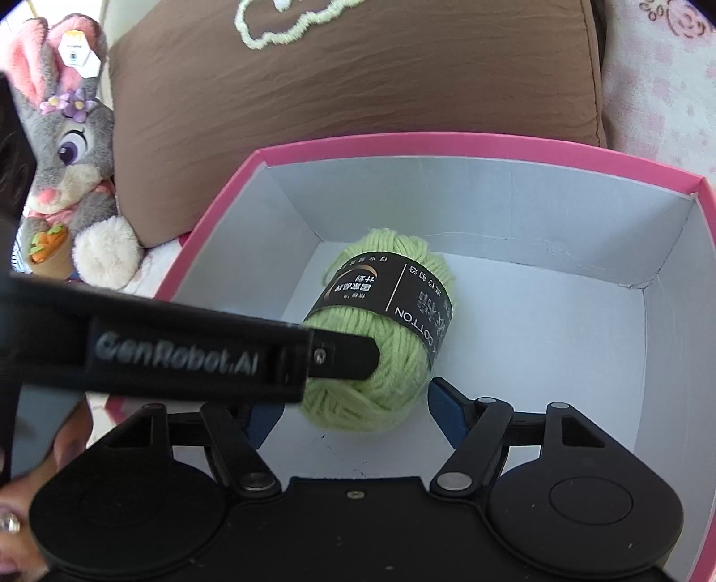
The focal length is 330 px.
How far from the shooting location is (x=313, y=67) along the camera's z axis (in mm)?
191

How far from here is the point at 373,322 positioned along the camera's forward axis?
134mm

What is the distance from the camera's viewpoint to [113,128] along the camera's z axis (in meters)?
0.349

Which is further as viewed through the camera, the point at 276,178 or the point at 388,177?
the point at 276,178

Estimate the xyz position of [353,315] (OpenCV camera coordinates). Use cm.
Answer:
(0.0, 0.2, 13.6)

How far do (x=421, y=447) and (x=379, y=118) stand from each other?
0.219m

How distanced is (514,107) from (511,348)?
15.7 cm

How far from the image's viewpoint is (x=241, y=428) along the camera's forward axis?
8.5 cm

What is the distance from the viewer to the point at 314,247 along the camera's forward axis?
11.37 inches

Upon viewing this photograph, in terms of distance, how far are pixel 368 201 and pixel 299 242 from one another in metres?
0.078

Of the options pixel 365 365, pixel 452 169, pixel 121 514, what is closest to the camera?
pixel 121 514

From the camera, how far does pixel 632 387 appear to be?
5.75 inches

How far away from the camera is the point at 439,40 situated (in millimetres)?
150

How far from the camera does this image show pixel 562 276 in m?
0.197

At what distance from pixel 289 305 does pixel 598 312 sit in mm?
234

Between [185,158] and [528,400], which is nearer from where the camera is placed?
[528,400]

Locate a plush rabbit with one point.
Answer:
(67,148)

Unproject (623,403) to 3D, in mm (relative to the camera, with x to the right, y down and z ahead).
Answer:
(160, 55, 145)
